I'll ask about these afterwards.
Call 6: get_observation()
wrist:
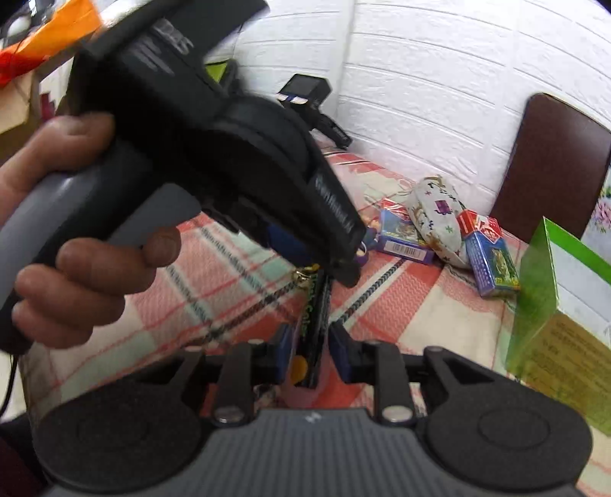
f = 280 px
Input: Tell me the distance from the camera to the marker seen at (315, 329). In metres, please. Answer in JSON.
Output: {"estimate_m": 0.134}
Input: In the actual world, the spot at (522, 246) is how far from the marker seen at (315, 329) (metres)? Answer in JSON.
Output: {"estimate_m": 0.395}
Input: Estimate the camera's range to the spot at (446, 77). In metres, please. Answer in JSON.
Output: {"estimate_m": 0.381}
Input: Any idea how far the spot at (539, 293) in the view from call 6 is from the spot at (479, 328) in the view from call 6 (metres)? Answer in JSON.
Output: {"estimate_m": 0.061}
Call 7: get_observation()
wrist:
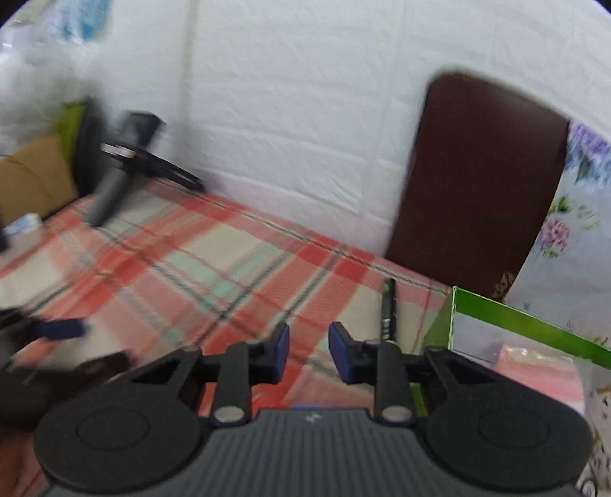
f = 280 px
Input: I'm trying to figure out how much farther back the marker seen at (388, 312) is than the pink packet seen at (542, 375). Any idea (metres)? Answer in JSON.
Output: {"estimate_m": 0.099}
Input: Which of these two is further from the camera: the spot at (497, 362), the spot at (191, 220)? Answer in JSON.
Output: {"estimate": "spot at (191, 220)"}
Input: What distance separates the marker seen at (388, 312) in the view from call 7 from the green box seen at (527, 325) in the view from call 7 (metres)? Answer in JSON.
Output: {"estimate_m": 0.135}
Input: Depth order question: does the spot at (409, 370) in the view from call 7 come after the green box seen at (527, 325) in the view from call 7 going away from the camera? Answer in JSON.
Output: {"estimate": false}
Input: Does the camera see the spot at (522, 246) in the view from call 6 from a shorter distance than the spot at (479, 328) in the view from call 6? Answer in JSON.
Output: {"estimate": false}
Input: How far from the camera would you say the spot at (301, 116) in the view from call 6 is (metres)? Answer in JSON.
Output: {"estimate_m": 0.471}
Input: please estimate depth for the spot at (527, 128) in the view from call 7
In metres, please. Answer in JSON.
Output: {"estimate_m": 0.208}
